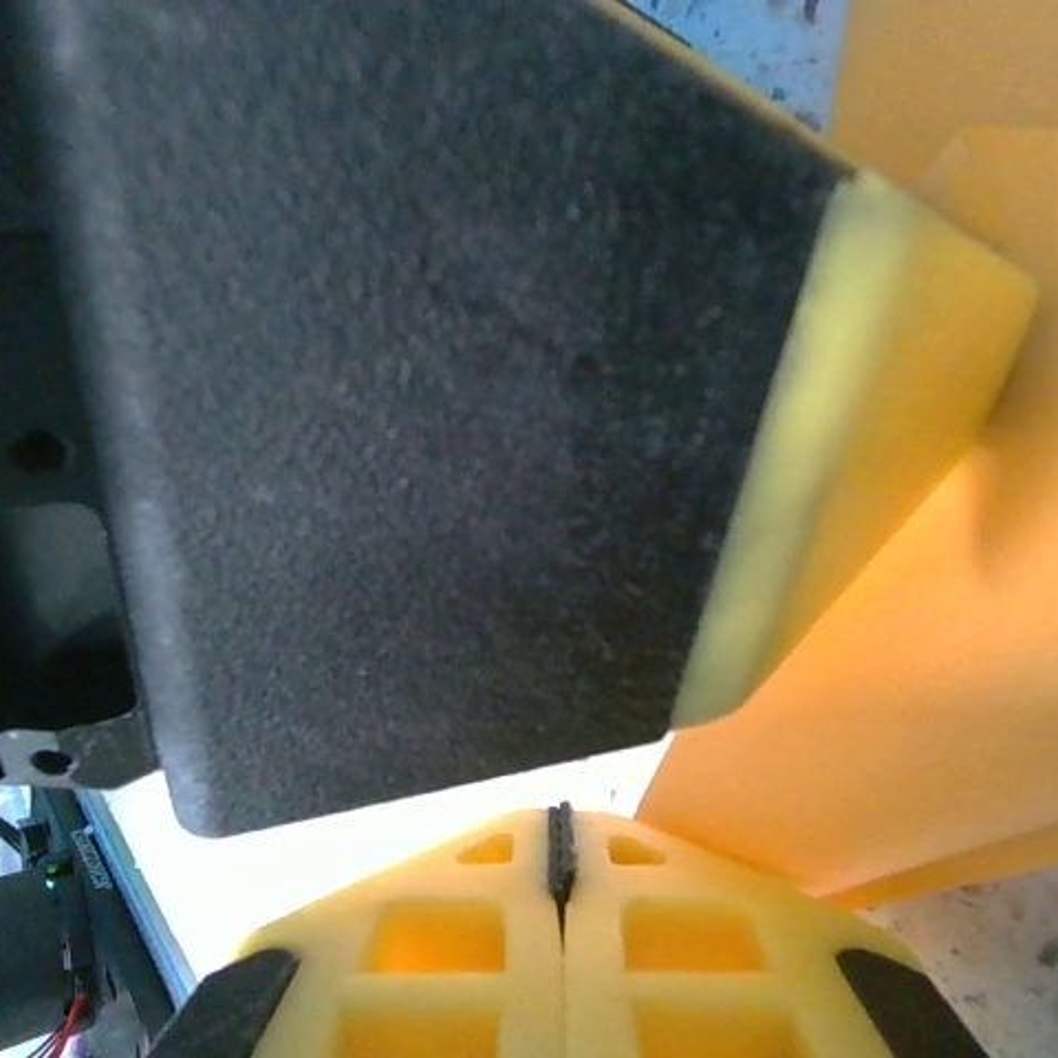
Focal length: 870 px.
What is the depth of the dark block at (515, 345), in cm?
4.5
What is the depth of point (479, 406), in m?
0.041
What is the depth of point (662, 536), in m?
0.047
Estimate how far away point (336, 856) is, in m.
0.178
